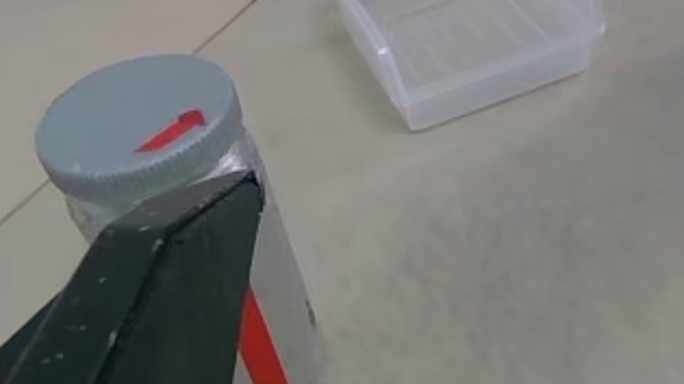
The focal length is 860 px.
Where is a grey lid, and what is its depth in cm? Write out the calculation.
Location: (146, 124)
Endpoints: (41, 164), (235, 93)
Apparent size = √((235 − 41)² + (164 − 93)²) = 207 px
Real size ≈ 4.6 cm
Depth = focal length × real size / apparent size = 860 × 4.6 / 207 = 19.1 cm
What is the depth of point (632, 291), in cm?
27.8
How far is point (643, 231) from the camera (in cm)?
29.8
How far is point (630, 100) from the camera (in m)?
0.352
